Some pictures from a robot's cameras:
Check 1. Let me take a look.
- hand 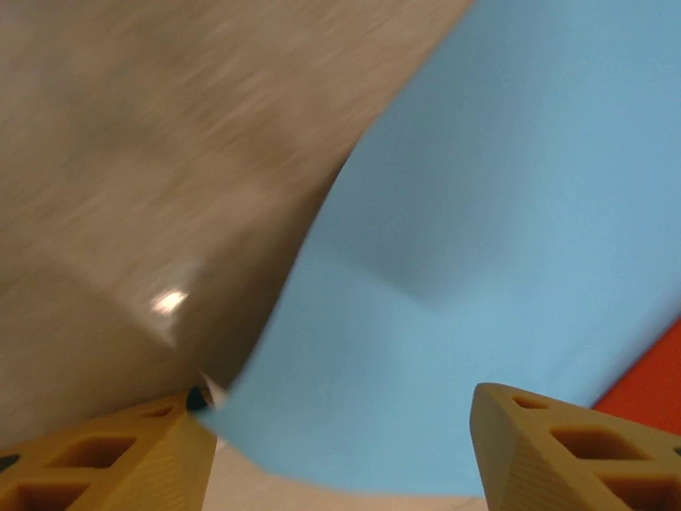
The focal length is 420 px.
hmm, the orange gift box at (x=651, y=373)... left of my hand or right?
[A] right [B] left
A

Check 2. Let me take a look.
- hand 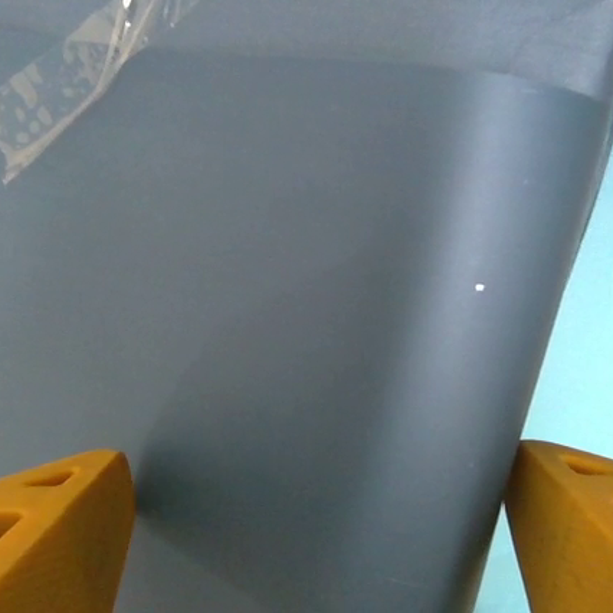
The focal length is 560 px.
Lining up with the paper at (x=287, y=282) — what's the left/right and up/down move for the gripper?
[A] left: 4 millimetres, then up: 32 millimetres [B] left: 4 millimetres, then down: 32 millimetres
A

